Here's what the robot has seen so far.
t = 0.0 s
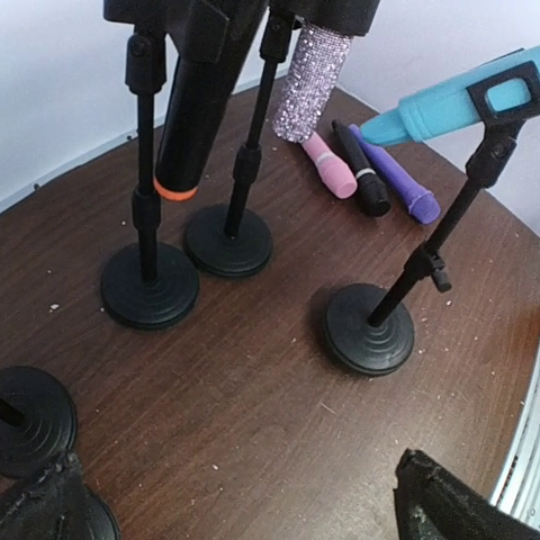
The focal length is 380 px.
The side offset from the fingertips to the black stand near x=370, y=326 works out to 14 cm to the right.
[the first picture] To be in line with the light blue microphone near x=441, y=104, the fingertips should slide 12 cm to the right.
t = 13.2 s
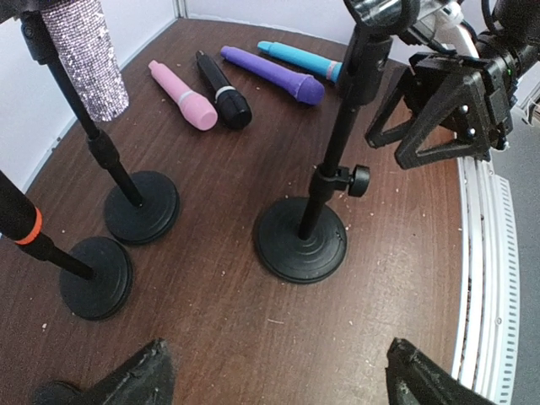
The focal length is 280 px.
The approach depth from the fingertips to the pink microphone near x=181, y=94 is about 39 cm.
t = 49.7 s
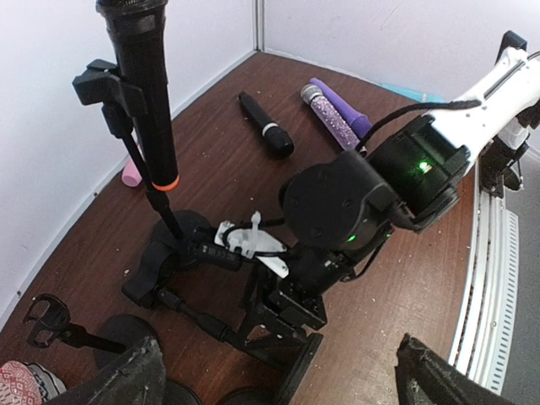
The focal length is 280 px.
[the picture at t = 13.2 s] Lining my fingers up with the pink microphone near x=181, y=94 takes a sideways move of 16 cm to the left.
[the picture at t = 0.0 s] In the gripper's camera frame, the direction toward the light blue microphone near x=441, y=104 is up.
